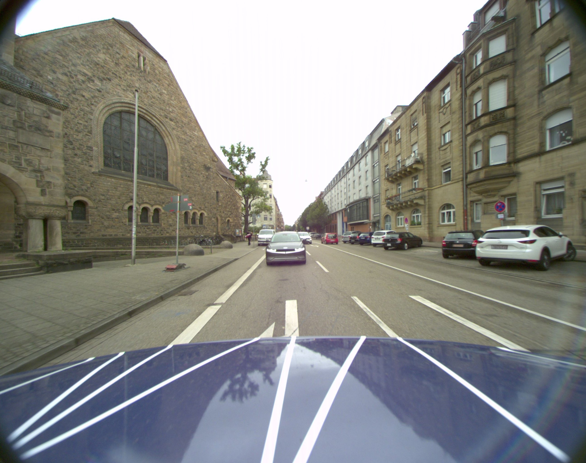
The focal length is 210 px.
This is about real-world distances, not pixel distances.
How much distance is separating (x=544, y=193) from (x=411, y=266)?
9.95 metres

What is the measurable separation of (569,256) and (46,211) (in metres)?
21.3

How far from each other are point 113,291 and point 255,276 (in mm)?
4203

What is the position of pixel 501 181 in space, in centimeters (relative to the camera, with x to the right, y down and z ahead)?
(1355, -342, 1343)

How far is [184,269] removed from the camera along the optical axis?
351 inches

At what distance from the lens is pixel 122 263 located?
33.3 ft

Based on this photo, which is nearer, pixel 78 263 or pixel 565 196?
pixel 78 263

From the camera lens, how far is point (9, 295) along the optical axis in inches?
207

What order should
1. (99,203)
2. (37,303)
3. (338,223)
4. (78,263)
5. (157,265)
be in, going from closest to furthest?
1. (37,303)
2. (78,263)
3. (157,265)
4. (99,203)
5. (338,223)

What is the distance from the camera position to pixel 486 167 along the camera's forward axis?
13928 millimetres

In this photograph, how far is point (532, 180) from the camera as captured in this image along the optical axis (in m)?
12.1

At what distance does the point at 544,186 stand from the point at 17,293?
22890 millimetres

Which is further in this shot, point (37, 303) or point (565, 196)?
point (565, 196)

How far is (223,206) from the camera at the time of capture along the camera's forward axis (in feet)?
94.1

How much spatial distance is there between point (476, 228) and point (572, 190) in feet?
18.6

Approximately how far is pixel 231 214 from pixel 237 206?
185cm

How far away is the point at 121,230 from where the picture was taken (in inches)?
650

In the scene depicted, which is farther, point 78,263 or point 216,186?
point 216,186

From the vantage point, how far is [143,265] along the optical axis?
9.65 m

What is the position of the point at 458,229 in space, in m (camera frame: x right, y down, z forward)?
(13.96, -0.36, 17.51)

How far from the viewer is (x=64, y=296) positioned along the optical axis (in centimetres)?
521

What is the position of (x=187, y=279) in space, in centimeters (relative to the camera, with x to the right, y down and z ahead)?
(-379, 160, 729)

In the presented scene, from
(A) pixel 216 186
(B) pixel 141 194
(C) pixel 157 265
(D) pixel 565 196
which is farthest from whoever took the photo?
(A) pixel 216 186
